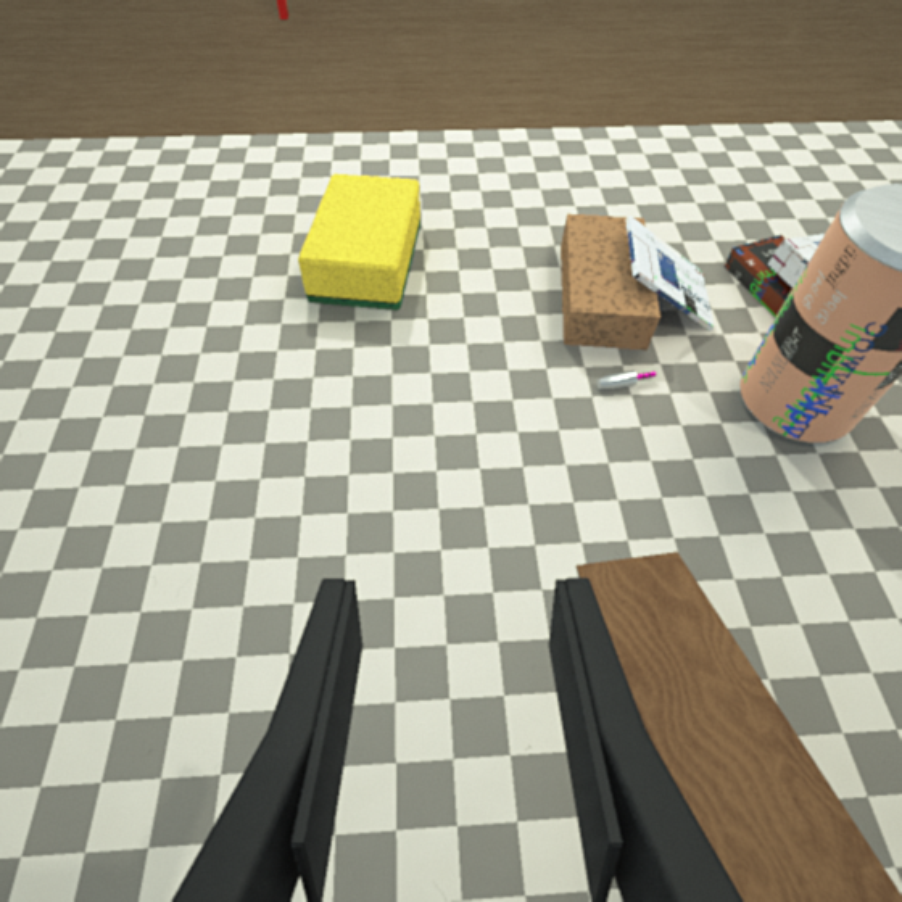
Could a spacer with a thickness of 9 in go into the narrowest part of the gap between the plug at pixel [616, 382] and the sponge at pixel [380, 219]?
No
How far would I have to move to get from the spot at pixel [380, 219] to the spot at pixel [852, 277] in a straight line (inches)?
Around 11 in
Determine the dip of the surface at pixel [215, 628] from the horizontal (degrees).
Around 0°
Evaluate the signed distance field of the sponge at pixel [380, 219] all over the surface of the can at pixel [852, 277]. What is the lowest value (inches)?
Around 9 in
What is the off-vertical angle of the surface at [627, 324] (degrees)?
Around 0°
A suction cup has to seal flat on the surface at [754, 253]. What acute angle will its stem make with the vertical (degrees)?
Around 1°
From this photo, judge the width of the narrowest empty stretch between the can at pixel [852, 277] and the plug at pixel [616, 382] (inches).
Around 2 in
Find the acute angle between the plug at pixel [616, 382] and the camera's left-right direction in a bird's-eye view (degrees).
Around 13°
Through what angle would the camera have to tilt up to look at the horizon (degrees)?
Around 55°
